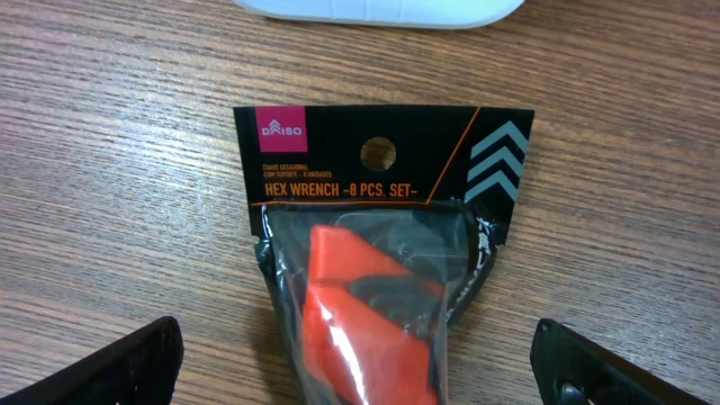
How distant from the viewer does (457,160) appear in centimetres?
10.3

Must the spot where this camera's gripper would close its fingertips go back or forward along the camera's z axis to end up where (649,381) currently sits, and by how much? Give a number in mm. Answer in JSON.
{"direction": "back", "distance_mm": 32}

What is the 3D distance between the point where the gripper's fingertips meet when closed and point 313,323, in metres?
0.012

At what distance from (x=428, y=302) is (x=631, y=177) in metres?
0.079

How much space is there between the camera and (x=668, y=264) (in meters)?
0.114

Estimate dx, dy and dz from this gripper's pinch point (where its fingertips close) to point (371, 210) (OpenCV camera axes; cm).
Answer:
(0.5, -3.2, 1.3)

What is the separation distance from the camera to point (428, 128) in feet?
0.329

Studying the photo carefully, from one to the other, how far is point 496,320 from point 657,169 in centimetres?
7.0

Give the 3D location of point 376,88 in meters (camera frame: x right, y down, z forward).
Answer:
(0.007, -0.037, 0.120)

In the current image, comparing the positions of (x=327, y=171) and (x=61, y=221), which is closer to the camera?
(x=327, y=171)

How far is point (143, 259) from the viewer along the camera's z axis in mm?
124

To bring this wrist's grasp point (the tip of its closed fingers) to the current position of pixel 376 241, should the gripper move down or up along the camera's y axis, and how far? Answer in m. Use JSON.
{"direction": "up", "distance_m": 0.024}

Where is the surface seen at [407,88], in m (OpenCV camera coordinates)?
(0.017, -0.037, 0.120)

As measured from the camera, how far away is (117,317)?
0.125m

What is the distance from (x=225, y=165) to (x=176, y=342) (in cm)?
5.7

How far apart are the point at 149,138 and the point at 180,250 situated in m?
0.040

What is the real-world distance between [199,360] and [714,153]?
18.0cm

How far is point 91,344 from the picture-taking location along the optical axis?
0.125 metres

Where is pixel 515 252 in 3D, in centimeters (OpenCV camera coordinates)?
(5.1, 1.6, 11.7)

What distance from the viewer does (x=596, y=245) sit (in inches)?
4.55

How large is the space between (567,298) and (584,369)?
1.86 inches

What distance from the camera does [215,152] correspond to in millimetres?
123

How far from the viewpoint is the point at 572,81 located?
0.383 feet

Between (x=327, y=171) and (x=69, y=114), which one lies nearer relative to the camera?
(x=327, y=171)
